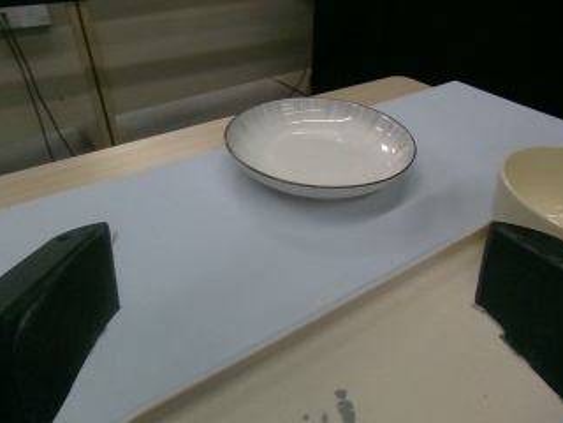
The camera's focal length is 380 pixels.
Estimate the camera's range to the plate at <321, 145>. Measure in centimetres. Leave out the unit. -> 40.5
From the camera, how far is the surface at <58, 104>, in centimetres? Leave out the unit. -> 123.4
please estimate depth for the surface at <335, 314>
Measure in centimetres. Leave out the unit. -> 23.2
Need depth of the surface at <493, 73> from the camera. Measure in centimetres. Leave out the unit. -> 93.8
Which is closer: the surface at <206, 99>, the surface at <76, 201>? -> surface at <76, 201>
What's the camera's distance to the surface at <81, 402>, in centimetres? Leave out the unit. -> 19.1
